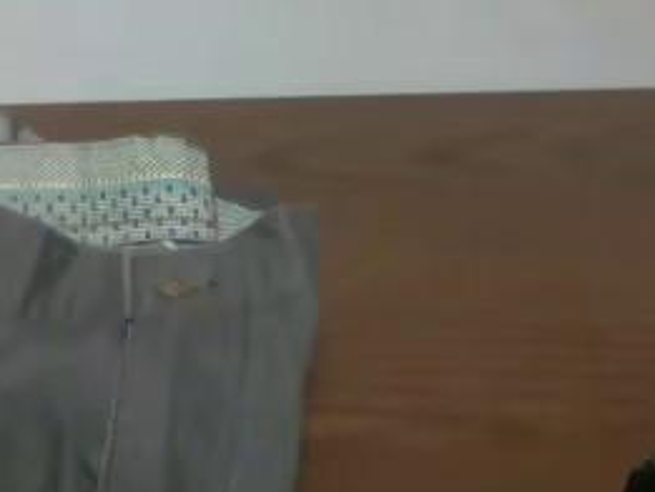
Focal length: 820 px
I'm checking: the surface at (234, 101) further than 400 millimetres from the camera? yes
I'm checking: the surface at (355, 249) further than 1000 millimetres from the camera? no
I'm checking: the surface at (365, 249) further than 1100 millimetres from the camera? no
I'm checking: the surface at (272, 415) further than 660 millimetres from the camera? no
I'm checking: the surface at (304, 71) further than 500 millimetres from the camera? yes
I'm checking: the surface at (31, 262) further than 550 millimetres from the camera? no
